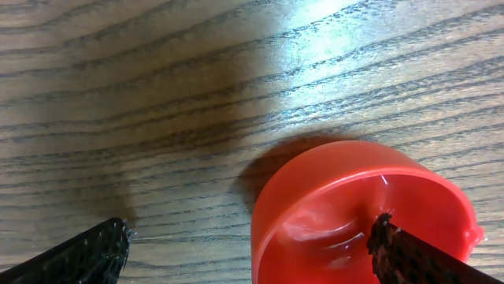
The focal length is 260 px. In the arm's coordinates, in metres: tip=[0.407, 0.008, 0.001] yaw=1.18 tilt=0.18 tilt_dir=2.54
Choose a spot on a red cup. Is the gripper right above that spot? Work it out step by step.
Red cup: at (298, 252)
Where the gripper would land: (249, 222)
Offset right in the image ≈ 0.019 m
Offset up in the image ≈ -0.012 m
Image right, in the arm's axes = (cos(yaw), sin(yaw)) = (cos(1.18), sin(1.18)) = (0.381, 0.925)
Image up, in the arm's axes = (-sin(yaw), cos(yaw)) = (-0.925, 0.381)
Move = offset right × image right + offset up × image up = 0.019 × (0.381, 0.925) + (-0.012) × (-0.925, 0.381) = (0.018, 0.013) m
Target = tip + move = (0.407, 0.008) + (0.018, 0.013) = (0.425, 0.021) m
Distance to move = √(0.018² + 0.013²) = 0.022 m
Lined up (within 0.02 m)? 0.022 ≥ 0.02, so no
